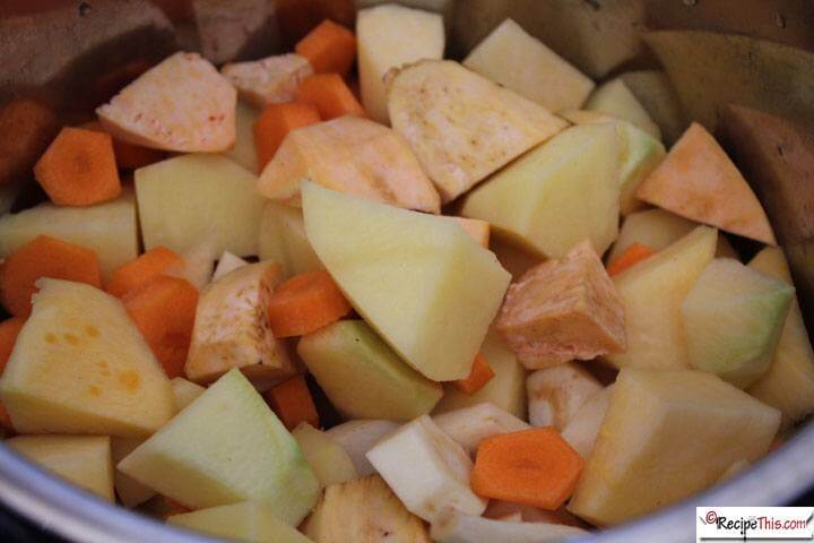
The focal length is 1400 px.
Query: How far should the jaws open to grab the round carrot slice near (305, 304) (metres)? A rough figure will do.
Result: Best guess: 0.02 meters.
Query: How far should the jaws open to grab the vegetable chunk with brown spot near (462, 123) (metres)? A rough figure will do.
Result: Best guess: 0.04 meters.
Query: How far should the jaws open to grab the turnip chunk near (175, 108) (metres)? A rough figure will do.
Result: Best guess: 0.03 meters.
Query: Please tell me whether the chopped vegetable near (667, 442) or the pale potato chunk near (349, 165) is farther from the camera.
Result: The more distant is the pale potato chunk.
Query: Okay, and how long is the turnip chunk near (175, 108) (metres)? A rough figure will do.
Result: It comes to about 0.04 meters.
